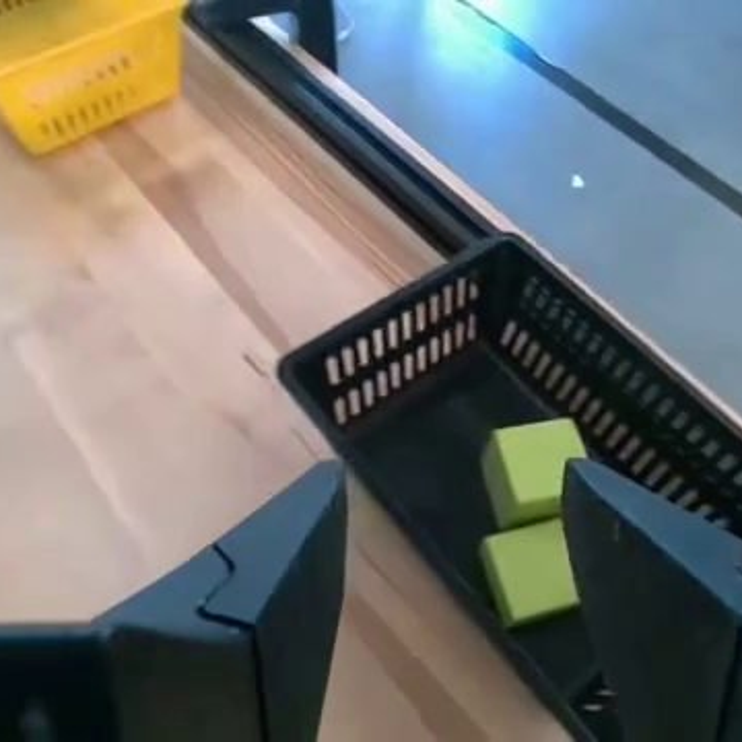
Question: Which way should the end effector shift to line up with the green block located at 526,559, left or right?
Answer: right

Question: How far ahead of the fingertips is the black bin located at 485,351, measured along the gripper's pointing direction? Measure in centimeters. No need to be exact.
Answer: 19 centimeters

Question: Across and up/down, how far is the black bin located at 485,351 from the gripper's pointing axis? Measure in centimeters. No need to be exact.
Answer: right by 3 centimeters; down by 4 centimeters

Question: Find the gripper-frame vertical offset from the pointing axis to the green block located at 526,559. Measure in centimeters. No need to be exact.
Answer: down by 8 centimeters

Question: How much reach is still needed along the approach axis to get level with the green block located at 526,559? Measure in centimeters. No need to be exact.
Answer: 10 centimeters

